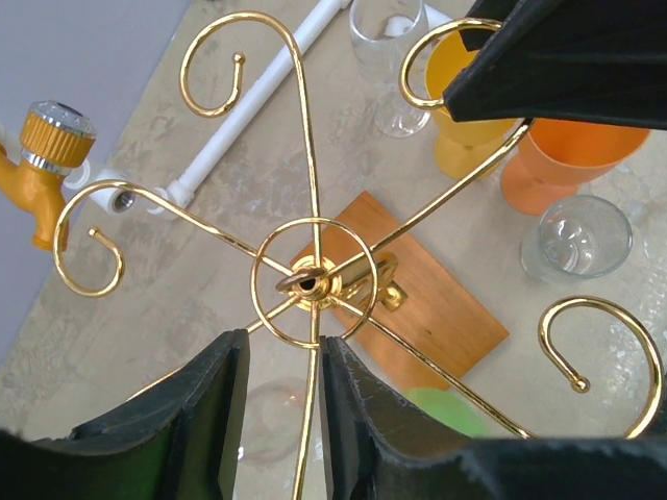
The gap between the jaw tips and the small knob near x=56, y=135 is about 0.199 m.
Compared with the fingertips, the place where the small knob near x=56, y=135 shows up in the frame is higher.
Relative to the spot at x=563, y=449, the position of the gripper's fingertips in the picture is higher.
